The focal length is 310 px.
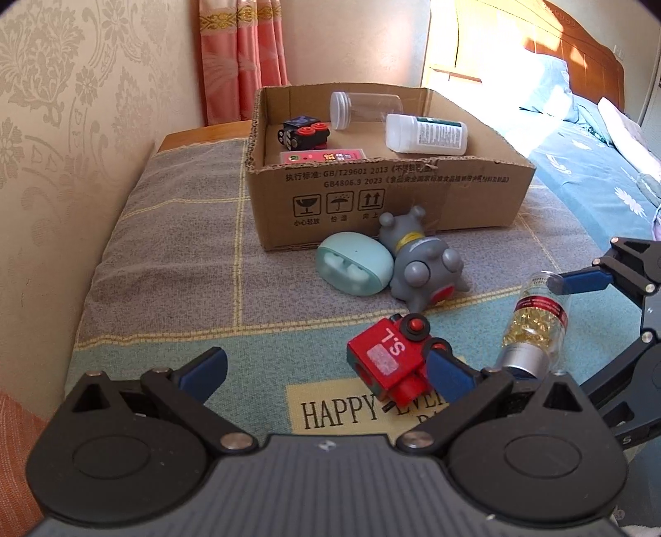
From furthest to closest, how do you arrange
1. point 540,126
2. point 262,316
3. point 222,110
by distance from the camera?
point 540,126 → point 222,110 → point 262,316

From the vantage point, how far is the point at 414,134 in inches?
11.71

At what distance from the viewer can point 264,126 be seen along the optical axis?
0.35 metres

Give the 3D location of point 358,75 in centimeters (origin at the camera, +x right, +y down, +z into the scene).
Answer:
(15.3, -97.5, 125.4)

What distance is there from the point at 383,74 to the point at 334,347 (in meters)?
1.52

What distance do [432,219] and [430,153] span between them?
11.3 cm

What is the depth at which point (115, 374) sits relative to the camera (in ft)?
0.57

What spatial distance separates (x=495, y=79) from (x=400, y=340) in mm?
1494

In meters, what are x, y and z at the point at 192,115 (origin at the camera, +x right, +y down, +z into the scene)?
(-0.345, -0.416, 0.659)

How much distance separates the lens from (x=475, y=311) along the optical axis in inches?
8.64

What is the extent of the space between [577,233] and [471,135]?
187 millimetres

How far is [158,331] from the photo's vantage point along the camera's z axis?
0.649ft

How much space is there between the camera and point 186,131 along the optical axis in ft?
1.39

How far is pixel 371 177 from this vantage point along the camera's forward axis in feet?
0.69

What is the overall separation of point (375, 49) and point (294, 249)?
1.42 m

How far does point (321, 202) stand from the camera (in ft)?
0.72

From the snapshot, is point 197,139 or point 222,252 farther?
point 197,139

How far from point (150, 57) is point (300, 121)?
1.044ft

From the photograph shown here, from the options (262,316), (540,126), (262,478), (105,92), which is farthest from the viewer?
(540,126)

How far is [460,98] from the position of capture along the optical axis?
3.371ft

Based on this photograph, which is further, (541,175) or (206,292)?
(541,175)

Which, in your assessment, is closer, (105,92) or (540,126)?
(105,92)

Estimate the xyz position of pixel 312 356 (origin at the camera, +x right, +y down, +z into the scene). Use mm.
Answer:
(-9, 51, 196)
